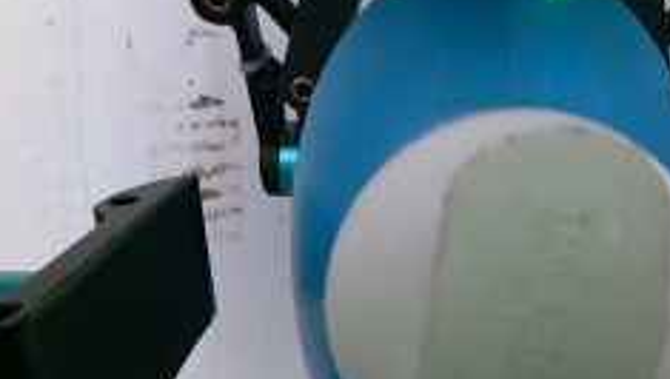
Question: Work out how far the point at (101, 300) is from the camera's viewpoint.
Answer: 7.8 cm

Question: Let me know whether the point at (86, 303) is farther from the camera than 10 cm.
Answer: no

Question: Report the point-to-point distance between the point at (64, 55) and the point at (229, 326).
Answer: 15.5 cm

Question: What is the direct line distance between the point at (101, 300) and the point at (84, 69)?
Answer: 27.4 cm

Question: Taking depth into account, what's the distance between the point at (277, 240) and the point at (186, 9)?
Answer: 12.1 cm

Question: I'd like the distance from the camera to the point at (84, 69).
Answer: 32.6 cm

